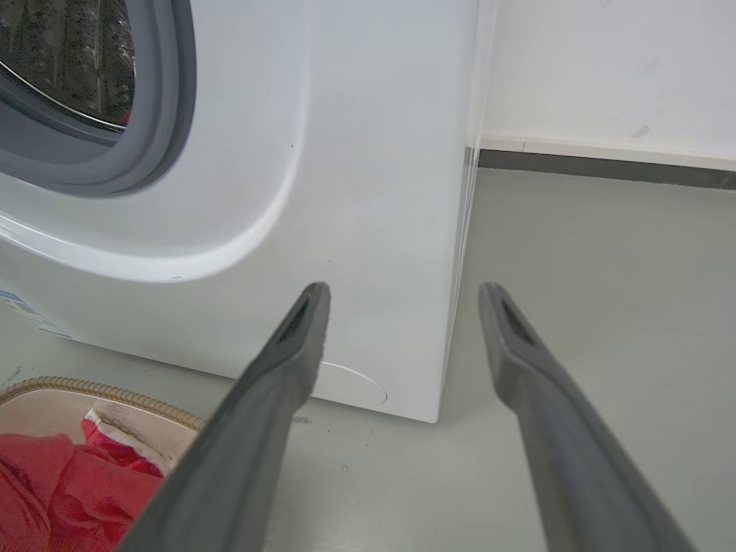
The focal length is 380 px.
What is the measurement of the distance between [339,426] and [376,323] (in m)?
0.238

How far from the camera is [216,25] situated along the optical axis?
178 mm

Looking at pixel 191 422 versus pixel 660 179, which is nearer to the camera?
pixel 191 422

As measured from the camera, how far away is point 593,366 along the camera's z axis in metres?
0.489

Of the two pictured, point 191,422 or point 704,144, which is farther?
point 704,144

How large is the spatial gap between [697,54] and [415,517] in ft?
2.610

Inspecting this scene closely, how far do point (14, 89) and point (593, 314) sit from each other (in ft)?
2.384

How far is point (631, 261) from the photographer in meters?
0.595

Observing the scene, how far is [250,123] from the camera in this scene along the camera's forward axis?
214mm

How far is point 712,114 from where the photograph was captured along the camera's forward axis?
1.962 feet

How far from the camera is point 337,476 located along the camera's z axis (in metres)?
0.440

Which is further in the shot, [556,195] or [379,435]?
[556,195]

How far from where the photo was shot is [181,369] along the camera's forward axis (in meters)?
0.541

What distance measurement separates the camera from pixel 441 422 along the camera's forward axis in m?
0.466

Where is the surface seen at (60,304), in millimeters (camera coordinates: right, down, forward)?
(-369, 34, 469)

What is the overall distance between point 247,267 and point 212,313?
10.6 cm

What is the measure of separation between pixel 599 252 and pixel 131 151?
2.171ft

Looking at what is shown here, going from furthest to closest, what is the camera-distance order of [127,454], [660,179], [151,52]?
[660,179] > [127,454] > [151,52]

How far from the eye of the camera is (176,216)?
0.301 meters

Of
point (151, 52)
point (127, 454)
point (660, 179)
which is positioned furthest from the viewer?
point (660, 179)

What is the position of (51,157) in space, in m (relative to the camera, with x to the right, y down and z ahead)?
(-0.253, -0.095, 0.310)

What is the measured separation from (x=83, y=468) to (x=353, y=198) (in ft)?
1.222

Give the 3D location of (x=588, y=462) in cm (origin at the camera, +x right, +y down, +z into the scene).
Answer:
(3.6, 3.1, 5.9)
